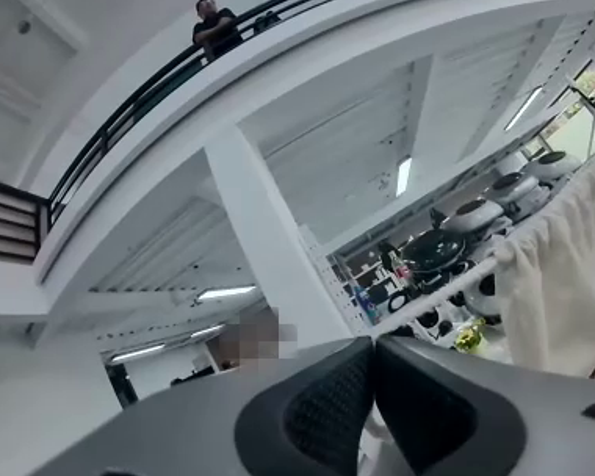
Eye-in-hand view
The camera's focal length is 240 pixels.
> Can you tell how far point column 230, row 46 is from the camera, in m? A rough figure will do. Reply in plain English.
Its depth is about 1.7 m.
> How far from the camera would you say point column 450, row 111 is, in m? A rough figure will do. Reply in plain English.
Depth: 2.4 m.
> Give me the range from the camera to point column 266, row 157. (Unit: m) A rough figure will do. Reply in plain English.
Looks like 2.0 m.
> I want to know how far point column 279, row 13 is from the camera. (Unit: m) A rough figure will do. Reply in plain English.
I'd estimate 1.6 m.
